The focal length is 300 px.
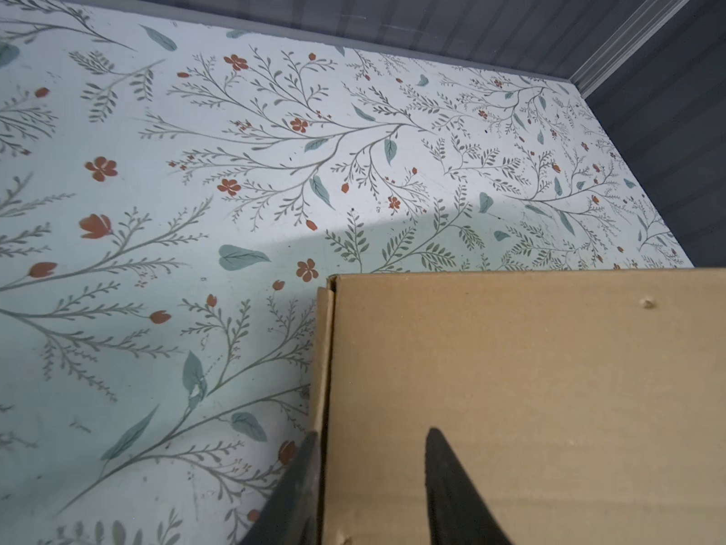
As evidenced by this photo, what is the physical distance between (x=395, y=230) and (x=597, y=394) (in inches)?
7.02

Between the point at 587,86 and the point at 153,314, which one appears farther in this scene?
the point at 587,86

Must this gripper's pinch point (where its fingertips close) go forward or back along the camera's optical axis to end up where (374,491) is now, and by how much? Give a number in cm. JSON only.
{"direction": "forward", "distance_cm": 3.7}

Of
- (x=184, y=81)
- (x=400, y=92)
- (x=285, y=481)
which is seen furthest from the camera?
(x=400, y=92)

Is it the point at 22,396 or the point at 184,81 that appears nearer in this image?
the point at 22,396

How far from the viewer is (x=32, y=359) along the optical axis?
155 mm

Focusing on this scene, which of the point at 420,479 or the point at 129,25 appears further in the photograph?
the point at 129,25

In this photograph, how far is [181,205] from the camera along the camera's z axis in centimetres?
21.1

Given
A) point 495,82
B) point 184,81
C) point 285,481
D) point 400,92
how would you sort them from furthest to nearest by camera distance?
point 495,82 → point 400,92 → point 184,81 → point 285,481

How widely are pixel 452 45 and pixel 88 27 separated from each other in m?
0.43

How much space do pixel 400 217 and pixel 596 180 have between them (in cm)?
37.5

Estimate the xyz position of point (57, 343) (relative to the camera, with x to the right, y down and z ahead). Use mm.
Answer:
(-156, 34, 161)

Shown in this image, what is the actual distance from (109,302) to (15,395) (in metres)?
0.05

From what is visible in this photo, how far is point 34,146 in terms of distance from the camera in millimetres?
192

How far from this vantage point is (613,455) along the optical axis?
0.13 m

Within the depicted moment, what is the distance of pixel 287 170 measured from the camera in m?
0.25

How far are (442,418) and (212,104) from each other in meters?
0.27

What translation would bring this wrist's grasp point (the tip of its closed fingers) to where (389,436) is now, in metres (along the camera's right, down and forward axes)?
(0.010, 0.019, 0.045)

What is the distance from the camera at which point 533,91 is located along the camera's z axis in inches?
19.11

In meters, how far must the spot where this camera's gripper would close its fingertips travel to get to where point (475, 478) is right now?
0.07

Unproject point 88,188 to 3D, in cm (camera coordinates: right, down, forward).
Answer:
(-16.9, -4.9, 19.4)

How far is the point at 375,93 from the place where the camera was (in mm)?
333

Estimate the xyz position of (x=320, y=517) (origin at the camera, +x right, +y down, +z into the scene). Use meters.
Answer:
(-0.018, 0.097, 0.129)

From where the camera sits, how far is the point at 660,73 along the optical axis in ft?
1.71

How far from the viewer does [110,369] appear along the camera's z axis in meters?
0.17

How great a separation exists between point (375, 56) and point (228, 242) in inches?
11.14

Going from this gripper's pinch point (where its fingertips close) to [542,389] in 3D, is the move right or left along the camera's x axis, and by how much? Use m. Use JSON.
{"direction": "right", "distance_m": 0.084}
